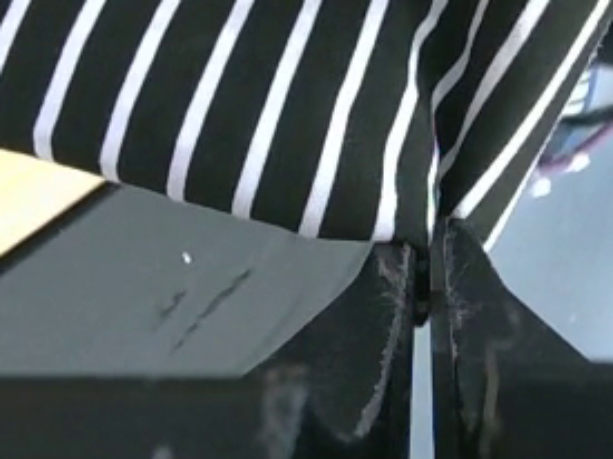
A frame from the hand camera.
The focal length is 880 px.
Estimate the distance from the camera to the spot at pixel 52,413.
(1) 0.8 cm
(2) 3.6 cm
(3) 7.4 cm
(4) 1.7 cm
2
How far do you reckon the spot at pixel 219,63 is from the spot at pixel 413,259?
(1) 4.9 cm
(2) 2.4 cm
1
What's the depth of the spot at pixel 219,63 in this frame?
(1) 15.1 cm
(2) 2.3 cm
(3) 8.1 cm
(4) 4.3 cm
1
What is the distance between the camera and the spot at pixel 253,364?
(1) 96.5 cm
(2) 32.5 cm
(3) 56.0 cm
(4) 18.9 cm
2
